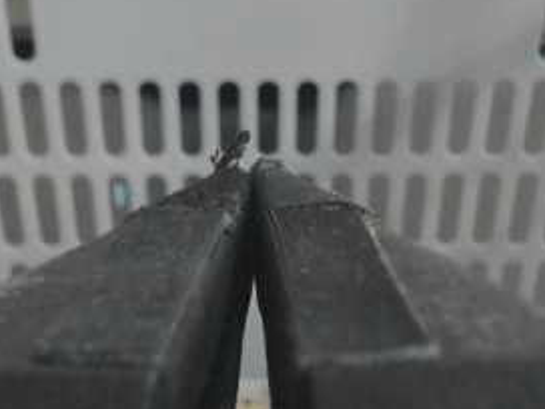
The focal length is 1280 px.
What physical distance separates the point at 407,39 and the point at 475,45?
1.06 inches

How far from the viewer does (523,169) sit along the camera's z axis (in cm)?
53.3

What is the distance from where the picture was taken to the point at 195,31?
484mm

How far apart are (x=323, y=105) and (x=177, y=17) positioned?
0.231 ft

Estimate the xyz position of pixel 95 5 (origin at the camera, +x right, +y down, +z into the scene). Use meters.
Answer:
(-0.067, -0.075, 0.477)

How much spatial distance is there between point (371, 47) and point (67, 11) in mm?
117

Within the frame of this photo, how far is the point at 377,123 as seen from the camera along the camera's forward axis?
20.78 inches

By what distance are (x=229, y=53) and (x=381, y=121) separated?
0.075 m

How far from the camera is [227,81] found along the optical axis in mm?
500

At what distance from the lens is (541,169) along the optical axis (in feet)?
1.750

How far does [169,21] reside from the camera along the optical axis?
0.482m

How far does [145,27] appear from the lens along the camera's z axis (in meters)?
0.483

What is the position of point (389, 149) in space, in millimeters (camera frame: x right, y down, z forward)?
(49, -23, 532)

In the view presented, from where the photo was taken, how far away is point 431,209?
21.39 inches

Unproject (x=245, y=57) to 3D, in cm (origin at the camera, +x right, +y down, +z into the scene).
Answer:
(-1.0, -5.7, 49.2)

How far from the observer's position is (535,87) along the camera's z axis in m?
0.523
